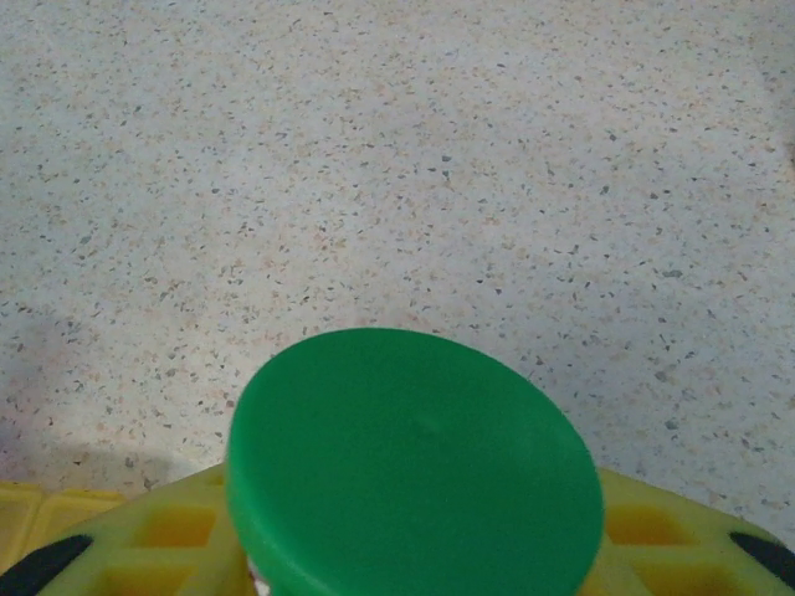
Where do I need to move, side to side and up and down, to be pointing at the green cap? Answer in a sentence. The gripper is lined up with the green cap once it moves 0.0 inches to the left and 1.4 inches up.
